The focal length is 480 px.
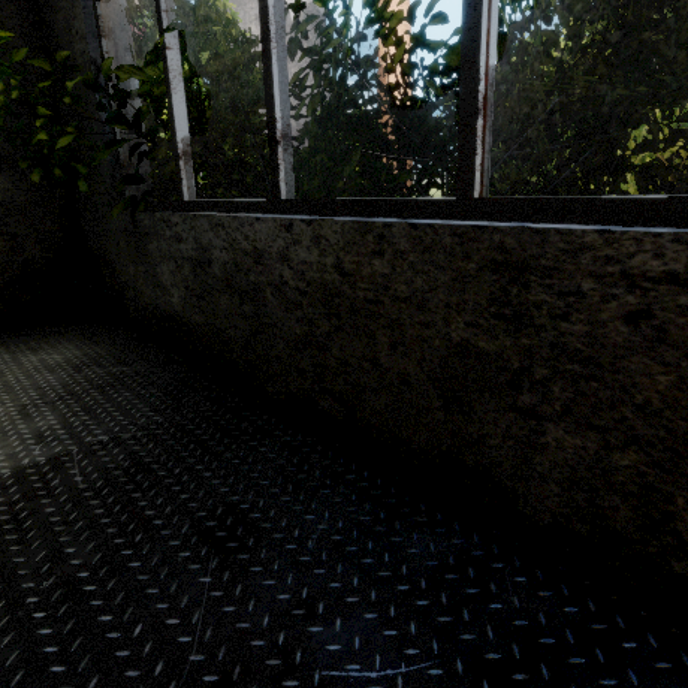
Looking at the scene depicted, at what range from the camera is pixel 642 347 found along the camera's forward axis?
108 centimetres

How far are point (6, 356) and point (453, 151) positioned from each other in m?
5.29

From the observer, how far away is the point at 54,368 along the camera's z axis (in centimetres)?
292

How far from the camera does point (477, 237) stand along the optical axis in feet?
4.26

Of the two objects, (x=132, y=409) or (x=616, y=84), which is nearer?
(x=132, y=409)

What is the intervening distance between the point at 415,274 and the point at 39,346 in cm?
307

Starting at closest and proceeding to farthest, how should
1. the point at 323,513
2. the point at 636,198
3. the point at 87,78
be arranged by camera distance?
the point at 636,198 < the point at 323,513 < the point at 87,78

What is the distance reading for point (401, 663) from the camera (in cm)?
112

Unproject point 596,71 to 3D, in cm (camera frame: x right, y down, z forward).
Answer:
(197, -215, 376)

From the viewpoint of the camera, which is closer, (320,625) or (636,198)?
(636,198)

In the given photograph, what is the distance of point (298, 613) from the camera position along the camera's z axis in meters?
1.24

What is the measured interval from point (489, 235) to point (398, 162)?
16.9 ft

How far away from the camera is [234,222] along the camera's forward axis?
2170 millimetres

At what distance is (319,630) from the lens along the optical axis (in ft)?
3.92

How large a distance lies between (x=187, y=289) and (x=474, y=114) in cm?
192

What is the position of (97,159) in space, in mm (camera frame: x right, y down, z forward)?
(-1376, -1034, 2561)

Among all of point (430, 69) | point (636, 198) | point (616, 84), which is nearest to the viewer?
point (636, 198)

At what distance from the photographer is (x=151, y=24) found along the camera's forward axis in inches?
505

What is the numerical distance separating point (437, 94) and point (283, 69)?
184 inches

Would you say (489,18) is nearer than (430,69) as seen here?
Yes

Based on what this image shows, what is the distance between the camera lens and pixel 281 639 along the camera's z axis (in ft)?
3.85

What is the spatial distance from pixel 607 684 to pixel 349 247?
1.32 meters

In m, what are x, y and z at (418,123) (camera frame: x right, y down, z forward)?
(0.95, -2.87, 6.14)
